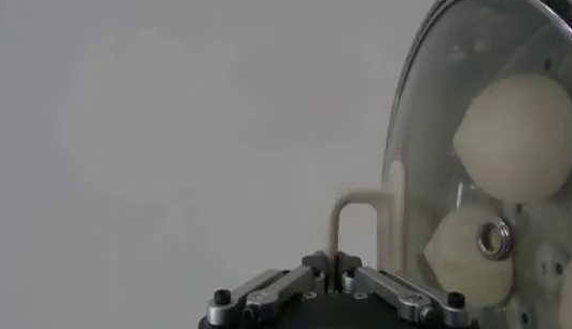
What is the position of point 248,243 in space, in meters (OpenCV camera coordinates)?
(-0.057, 0.121, 0.548)

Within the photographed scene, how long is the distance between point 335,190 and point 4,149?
0.50 meters

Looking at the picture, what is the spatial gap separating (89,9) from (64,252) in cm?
37.7

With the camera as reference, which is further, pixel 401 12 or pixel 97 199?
pixel 401 12

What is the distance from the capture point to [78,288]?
1.780ft

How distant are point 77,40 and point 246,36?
0.851 feet

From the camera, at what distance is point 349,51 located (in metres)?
0.59

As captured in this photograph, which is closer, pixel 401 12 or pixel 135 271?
pixel 135 271

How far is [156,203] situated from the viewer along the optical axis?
55.4 cm

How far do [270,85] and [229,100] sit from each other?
70 mm

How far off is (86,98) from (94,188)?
13.8 cm

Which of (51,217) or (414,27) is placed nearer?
(51,217)

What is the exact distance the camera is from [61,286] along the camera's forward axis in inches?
21.38

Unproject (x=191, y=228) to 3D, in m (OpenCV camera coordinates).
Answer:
(-0.144, 0.098, 0.551)

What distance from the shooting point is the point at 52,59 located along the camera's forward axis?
56.9 centimetres

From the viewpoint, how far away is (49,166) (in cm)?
55.6

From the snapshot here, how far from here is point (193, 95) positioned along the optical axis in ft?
1.88

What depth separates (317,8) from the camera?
599mm

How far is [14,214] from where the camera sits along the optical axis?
1.806ft

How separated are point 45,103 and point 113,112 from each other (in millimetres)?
101

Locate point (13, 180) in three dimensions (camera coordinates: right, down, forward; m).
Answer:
(-0.407, 0.025, 0.554)
